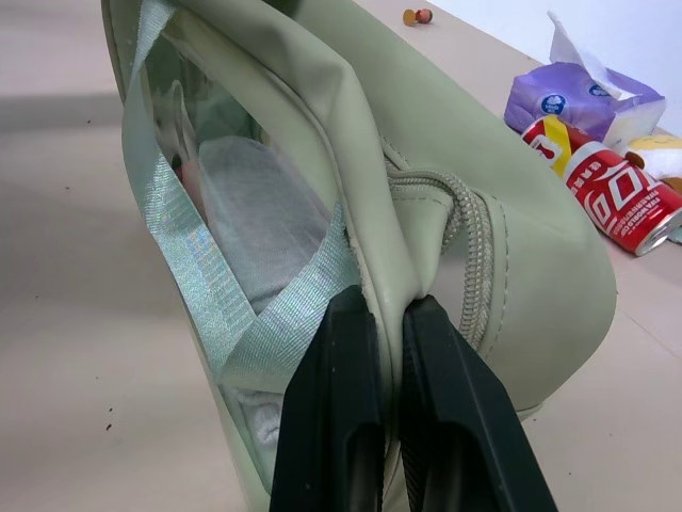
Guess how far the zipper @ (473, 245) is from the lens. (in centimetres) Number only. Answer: 9
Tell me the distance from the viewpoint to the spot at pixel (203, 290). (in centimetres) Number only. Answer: 18
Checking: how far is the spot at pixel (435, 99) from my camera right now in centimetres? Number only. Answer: 13
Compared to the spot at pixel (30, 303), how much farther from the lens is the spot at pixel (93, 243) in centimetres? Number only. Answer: 3
